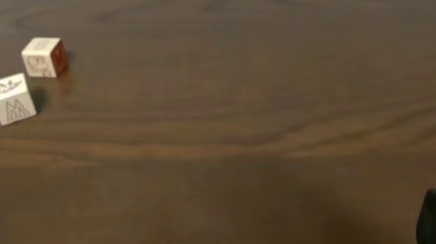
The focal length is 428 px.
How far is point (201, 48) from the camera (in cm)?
45.0
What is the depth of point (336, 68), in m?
0.403
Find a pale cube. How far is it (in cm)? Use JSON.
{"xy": [13, 97], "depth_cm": 35.8}
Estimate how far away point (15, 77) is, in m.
0.375
